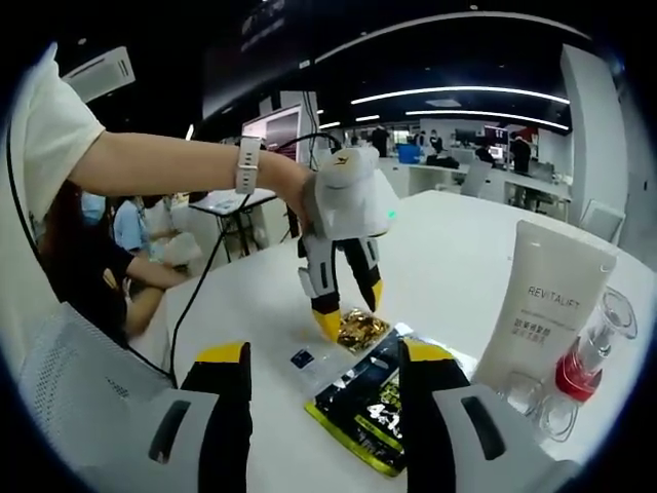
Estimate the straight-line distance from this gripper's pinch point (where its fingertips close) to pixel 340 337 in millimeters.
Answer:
144

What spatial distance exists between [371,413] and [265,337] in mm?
170

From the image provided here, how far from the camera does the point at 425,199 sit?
0.83m

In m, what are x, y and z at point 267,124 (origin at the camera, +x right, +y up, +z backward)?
(-0.196, 0.415, -0.634)

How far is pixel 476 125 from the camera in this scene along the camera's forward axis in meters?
3.58

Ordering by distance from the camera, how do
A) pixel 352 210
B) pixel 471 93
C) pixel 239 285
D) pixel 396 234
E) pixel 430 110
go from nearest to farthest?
pixel 352 210, pixel 239 285, pixel 396 234, pixel 471 93, pixel 430 110

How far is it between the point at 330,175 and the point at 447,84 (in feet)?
17.16

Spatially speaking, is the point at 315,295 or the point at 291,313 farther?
the point at 291,313

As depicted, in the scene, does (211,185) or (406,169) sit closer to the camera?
(211,185)

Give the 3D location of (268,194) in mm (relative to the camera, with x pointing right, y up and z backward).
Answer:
(-149, 139, -546)

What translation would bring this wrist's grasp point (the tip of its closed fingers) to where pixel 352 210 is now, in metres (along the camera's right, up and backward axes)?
(0.010, 0.084, -0.036)

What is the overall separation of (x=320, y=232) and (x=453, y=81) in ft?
16.78

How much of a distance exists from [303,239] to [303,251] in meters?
0.02

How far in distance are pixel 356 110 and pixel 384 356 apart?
5.87m

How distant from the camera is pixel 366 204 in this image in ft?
0.52

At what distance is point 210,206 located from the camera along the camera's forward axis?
1.692ft

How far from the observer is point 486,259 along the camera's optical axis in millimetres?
371

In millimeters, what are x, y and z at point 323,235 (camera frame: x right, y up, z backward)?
(-1, 11, -197)

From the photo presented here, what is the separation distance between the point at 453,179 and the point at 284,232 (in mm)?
2376

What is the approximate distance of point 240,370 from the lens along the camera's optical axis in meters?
0.08

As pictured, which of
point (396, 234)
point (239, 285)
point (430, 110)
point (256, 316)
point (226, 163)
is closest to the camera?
point (226, 163)

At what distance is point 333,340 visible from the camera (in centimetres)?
23.7

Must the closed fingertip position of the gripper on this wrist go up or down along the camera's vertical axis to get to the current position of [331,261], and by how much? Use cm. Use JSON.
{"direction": "up", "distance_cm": 4.1}

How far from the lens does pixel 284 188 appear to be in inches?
8.36

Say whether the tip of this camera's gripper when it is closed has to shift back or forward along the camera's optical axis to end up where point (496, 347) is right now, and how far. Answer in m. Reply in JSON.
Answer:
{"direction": "back", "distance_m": 0.047}

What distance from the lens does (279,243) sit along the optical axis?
555 millimetres

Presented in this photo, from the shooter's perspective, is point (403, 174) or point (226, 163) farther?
point (403, 174)
